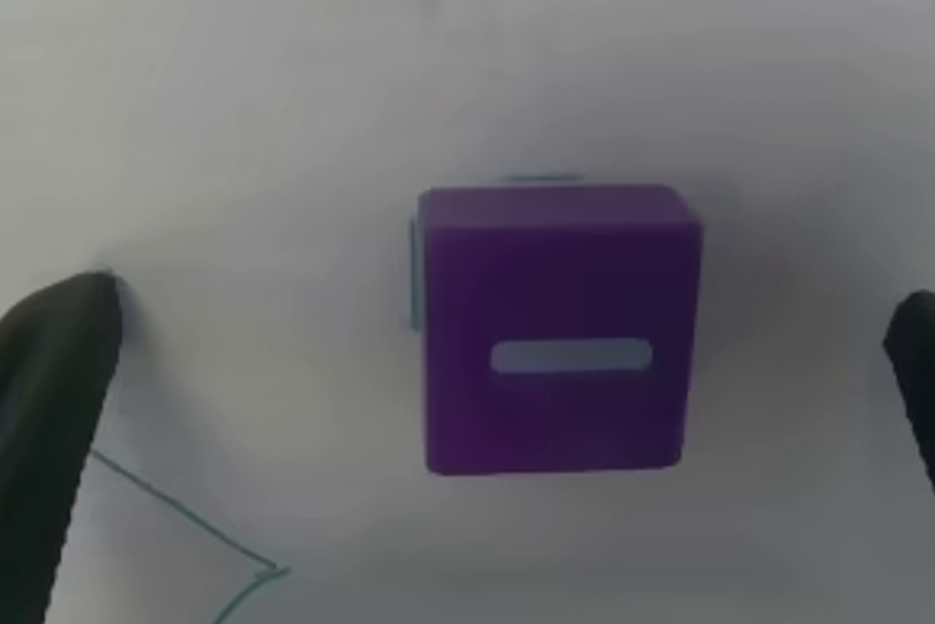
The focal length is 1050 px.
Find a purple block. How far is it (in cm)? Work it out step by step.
Location: (563, 265)
Opposite edges: (559, 184), (567, 471)
Size in pixels = sqrt((567 - 559)**2 + (471 - 184)**2) = 287 px
Real size ~ 3.2 cm
Depth = focal length * real size / size in pixels = 1050 * 3.2 / 287 = 11.7 cm
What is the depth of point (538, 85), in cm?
11.7
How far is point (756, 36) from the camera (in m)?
0.12
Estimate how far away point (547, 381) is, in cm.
11.5
